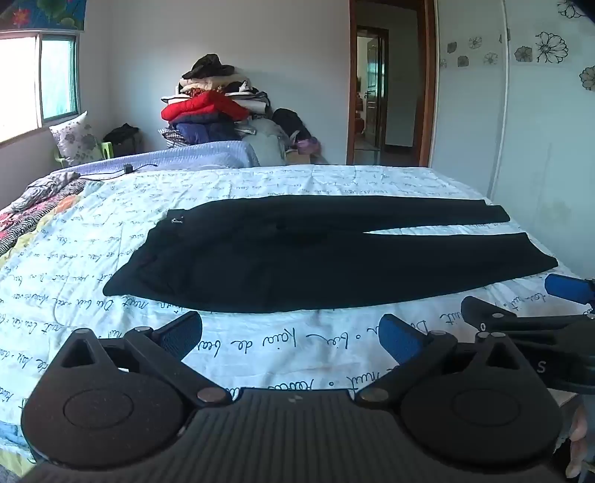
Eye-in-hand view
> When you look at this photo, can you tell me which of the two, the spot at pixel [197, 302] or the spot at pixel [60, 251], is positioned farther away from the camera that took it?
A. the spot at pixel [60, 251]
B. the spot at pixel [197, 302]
A
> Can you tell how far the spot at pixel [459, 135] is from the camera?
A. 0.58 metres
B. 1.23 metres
B
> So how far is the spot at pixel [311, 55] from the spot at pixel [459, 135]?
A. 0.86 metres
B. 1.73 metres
B
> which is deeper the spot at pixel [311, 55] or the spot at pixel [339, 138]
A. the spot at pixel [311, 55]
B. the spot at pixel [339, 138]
B
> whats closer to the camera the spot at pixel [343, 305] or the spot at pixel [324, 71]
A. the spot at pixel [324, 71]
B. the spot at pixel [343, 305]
B
